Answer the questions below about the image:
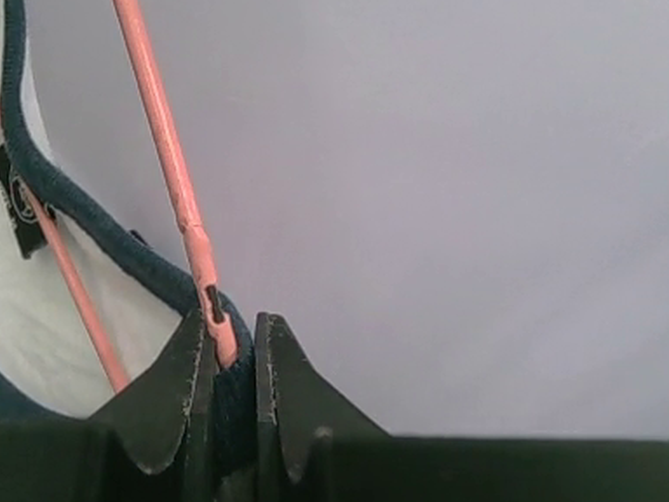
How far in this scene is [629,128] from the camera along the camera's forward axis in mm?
508

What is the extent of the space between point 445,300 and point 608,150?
0.601 feet

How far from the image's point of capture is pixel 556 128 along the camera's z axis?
0.528 m

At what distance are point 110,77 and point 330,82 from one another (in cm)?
24.6

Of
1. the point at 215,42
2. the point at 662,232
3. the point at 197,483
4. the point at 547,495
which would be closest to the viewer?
the point at 547,495

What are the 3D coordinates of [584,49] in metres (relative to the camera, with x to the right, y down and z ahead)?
(0.174, -0.142, 0.501)

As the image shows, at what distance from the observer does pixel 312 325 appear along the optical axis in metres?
0.686

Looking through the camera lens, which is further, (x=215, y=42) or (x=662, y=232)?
(x=215, y=42)

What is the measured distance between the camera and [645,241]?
0.532 metres

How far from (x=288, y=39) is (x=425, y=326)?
28.4 centimetres

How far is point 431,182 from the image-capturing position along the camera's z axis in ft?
1.915

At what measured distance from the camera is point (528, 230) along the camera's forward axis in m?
0.565

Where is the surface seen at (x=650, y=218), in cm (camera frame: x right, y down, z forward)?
(22.8, -2.4, 52.5)

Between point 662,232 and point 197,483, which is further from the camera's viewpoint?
point 662,232

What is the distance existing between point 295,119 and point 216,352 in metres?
0.511

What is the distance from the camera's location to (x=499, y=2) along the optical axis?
512 millimetres

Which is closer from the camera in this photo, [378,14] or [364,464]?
[364,464]

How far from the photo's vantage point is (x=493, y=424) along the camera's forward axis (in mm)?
643

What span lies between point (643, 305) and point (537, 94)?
181 mm

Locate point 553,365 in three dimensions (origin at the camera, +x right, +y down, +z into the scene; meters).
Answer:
(0.182, 0.096, 0.599)

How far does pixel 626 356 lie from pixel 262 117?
0.366 metres

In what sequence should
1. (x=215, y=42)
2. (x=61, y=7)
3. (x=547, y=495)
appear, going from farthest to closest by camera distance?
(x=61, y=7)
(x=215, y=42)
(x=547, y=495)

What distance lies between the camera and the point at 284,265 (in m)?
0.675
